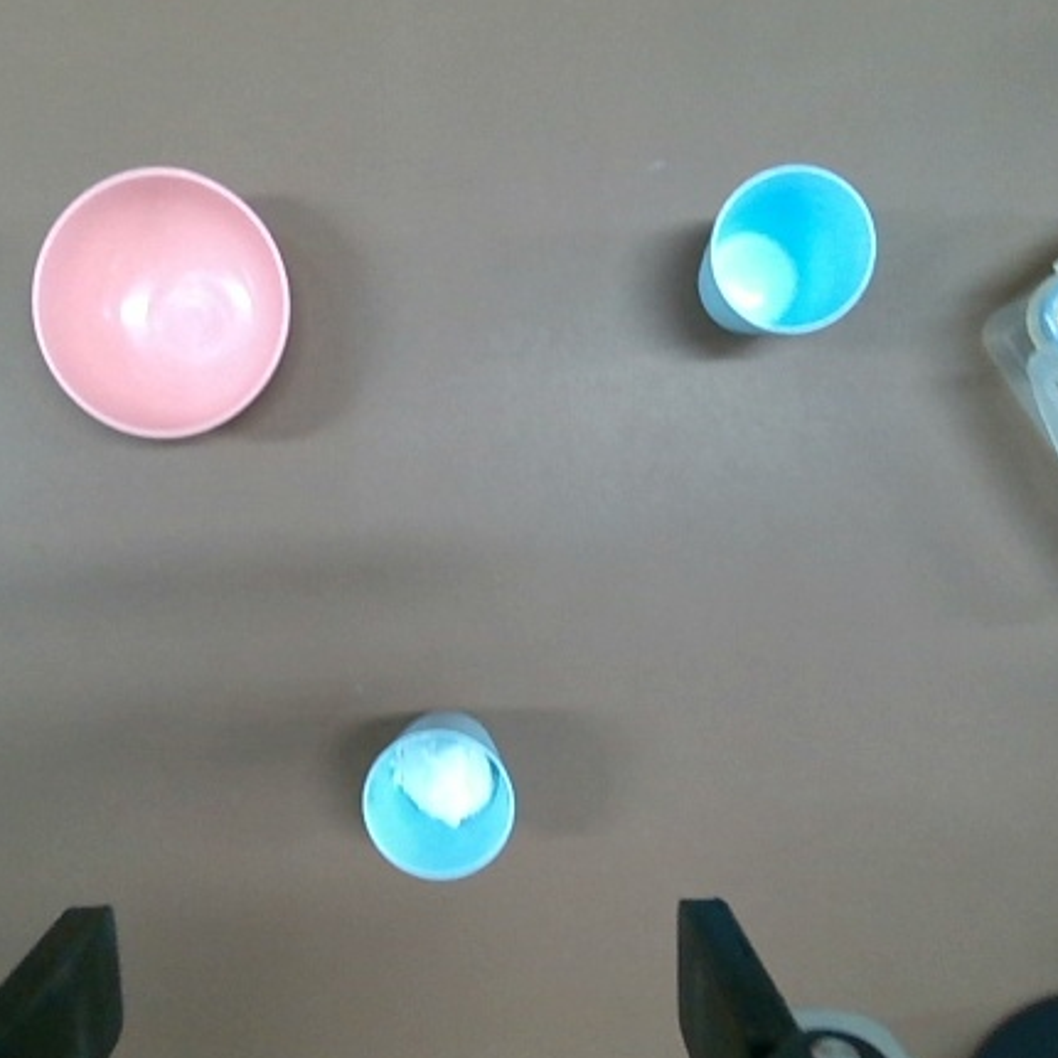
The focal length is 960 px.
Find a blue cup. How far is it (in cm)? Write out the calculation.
Pixel: (793, 244)
Edge pixels: (787, 166), (787, 333)
Span in the image = 333 − 166 = 167 px
Actual span ≈ 8.5 cm
Distance = focal length × actual span ÷ span in the image = 960 × 8.5 ÷ 167 = 48.9 cm
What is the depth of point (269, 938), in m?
0.57
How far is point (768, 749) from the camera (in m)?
0.55
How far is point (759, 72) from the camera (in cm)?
50.9
